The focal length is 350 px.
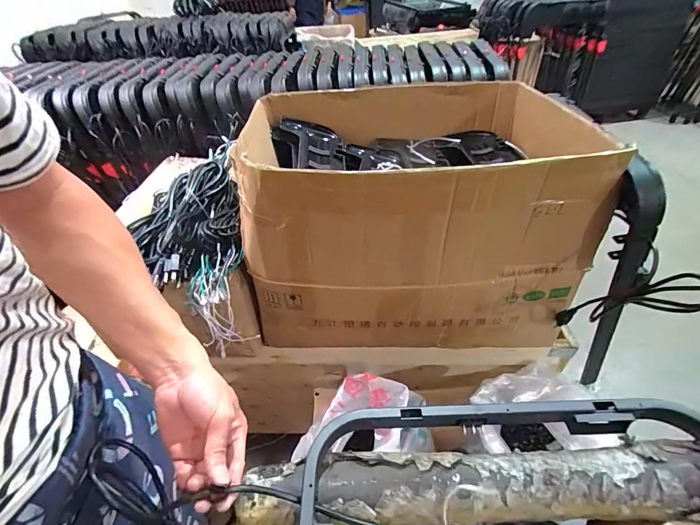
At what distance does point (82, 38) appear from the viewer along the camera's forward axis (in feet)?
6.79

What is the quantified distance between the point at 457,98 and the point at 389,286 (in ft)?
2.24

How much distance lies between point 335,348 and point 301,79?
818mm

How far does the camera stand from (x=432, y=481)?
0.40 meters

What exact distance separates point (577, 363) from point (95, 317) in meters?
0.97

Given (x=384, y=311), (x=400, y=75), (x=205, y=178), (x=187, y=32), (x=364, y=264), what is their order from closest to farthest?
(x=364, y=264) → (x=384, y=311) → (x=205, y=178) → (x=400, y=75) → (x=187, y=32)

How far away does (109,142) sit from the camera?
43.25 inches

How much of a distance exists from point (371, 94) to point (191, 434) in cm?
93.5

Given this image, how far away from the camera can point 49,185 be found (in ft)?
1.14

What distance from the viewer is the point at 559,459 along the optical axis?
41.9cm

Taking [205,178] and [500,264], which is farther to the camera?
[205,178]

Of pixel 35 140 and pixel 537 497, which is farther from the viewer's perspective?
pixel 537 497

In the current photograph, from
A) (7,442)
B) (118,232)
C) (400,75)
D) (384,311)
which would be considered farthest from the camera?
(400,75)

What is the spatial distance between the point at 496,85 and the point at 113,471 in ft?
3.68

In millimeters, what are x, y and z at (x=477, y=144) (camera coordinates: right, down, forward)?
(365, -339, 1015)

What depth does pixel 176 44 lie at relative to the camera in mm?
2160

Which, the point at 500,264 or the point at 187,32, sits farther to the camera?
the point at 187,32

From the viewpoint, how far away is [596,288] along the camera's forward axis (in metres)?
0.71

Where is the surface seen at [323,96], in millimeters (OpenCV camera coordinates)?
(-74, -473, 1009)

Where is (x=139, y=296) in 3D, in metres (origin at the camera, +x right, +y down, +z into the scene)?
(-0.225, 0.037, 0.380)

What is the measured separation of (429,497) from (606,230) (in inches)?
22.27

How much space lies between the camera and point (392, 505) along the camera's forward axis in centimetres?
39.0

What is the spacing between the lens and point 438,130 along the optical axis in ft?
3.75
